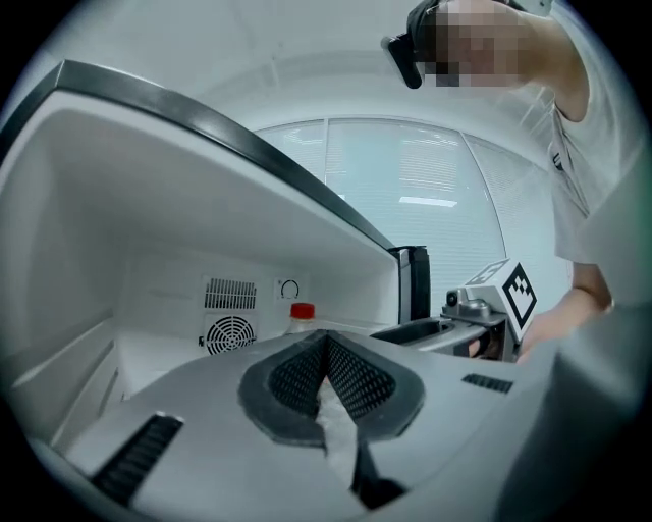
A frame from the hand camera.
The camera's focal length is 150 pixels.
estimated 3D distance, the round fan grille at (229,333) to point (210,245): 15.0 cm
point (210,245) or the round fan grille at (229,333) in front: Point (210,245)
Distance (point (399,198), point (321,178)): 44.1 cm
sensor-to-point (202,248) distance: 18.6 cm
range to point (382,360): 6.5 cm
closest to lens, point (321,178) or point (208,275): Point (208,275)
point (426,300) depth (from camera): 23.1 cm
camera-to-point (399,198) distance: 73.1 cm
